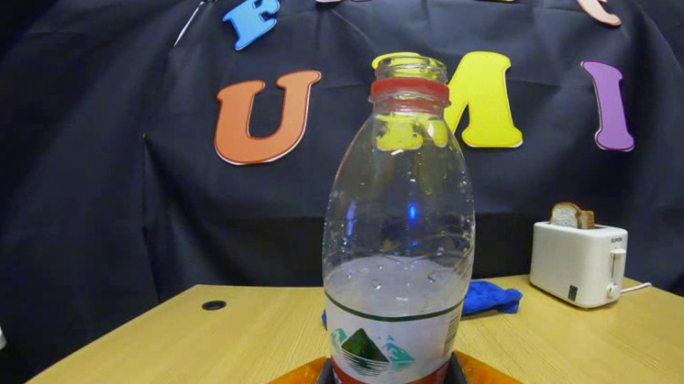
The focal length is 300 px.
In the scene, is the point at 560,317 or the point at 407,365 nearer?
the point at 407,365

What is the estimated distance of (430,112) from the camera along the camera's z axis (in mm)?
94

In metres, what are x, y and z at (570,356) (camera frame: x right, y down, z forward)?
(0.261, 0.207, 0.208)

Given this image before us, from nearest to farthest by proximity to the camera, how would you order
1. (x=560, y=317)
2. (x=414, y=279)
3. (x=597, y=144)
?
(x=414, y=279) < (x=560, y=317) < (x=597, y=144)

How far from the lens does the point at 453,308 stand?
0.085m

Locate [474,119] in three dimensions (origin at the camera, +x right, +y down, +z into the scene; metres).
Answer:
(0.284, -0.195, 0.590)

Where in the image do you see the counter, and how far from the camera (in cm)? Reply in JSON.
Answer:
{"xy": [193, 353], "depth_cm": 30.4}

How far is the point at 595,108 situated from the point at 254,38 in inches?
39.05

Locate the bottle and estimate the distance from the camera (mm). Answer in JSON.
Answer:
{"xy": [399, 270], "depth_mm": 83}

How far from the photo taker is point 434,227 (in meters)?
0.083

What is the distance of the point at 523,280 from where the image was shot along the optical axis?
19.99 inches

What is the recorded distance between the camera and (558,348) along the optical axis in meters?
0.232

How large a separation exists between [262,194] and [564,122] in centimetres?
76.0

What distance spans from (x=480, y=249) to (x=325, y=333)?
38.8cm

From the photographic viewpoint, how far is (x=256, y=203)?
66.4cm

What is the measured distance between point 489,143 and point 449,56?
27.3 cm

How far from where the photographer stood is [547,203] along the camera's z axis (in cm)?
54.6

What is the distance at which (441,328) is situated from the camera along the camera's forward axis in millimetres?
84

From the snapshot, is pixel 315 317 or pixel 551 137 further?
pixel 551 137
